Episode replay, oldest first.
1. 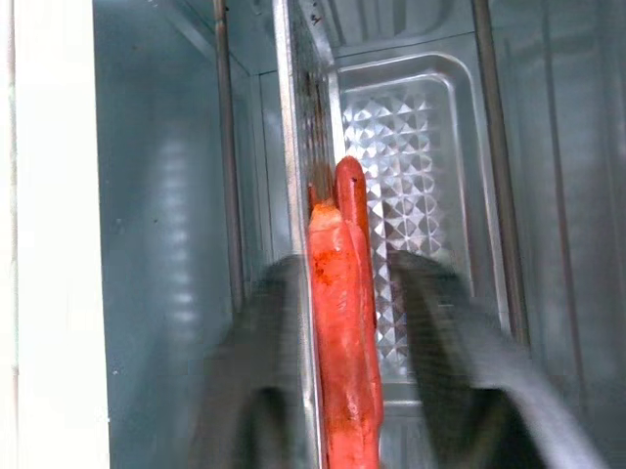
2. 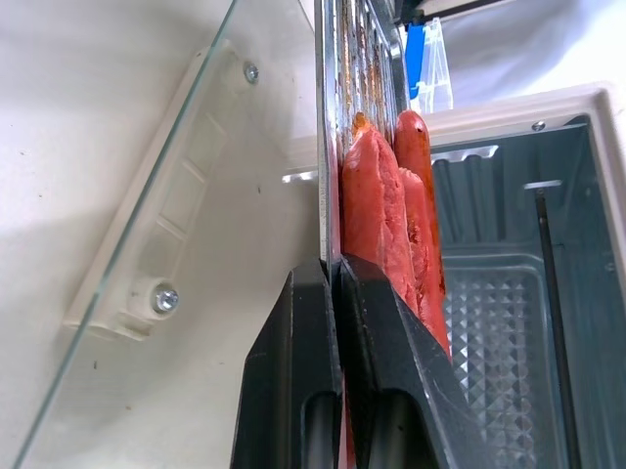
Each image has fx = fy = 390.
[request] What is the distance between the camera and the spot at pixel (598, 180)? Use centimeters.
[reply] around 21.5 cm
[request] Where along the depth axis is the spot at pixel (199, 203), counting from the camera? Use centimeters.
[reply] around 20.6 cm
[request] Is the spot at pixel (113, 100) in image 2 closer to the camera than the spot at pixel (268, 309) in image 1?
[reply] no
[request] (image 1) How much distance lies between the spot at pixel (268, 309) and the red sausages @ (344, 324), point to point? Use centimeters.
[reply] around 5.1 cm
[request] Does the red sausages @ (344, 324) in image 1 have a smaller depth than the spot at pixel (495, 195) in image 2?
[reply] yes
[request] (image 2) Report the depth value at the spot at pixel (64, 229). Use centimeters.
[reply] around 14.3 cm
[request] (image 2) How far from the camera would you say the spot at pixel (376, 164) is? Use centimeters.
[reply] around 10.6 cm
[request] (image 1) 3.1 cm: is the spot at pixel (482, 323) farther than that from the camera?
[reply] yes
